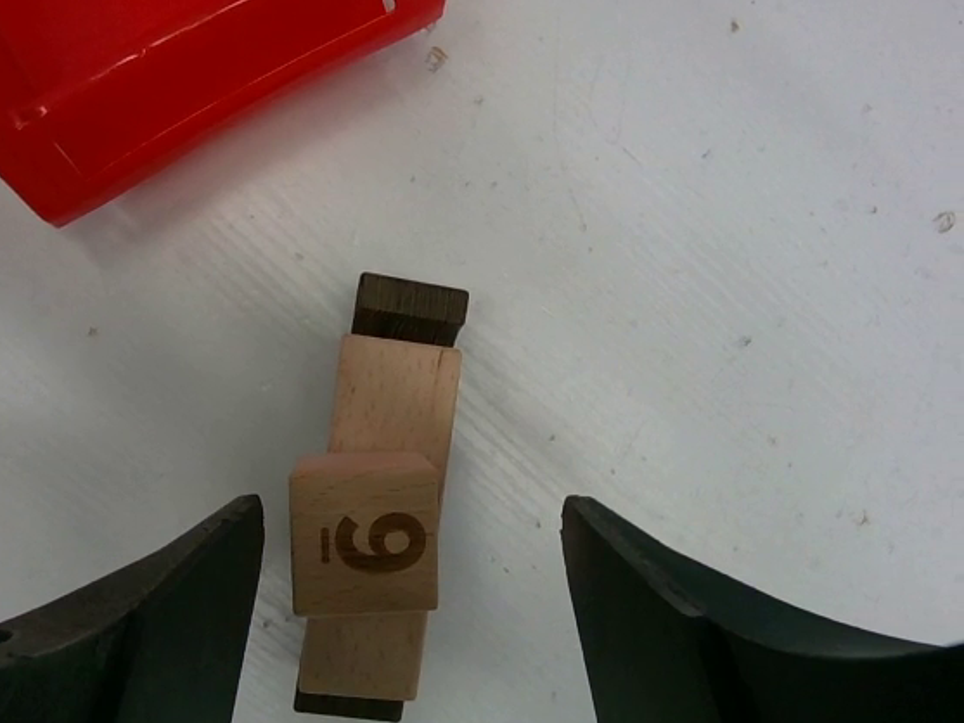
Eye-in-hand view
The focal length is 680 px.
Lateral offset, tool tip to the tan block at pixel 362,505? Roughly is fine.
Left: 11 mm
